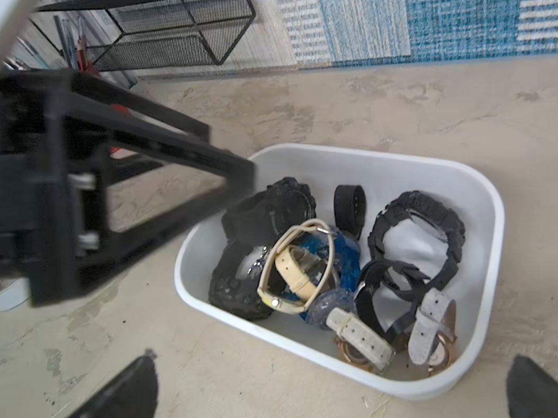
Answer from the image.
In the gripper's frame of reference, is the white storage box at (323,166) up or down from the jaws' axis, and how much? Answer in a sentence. In the gripper's frame, the vertical correction needed to align with the white storage box at (323,166) is 2.3 inches down.
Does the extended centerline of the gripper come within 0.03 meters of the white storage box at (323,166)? No
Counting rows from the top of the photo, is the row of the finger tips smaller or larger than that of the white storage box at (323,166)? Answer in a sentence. The row number is larger for the finger tips.
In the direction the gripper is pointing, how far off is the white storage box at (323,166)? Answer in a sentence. The approach depth from the fingertips to the white storage box at (323,166) is about 10.2 inches.
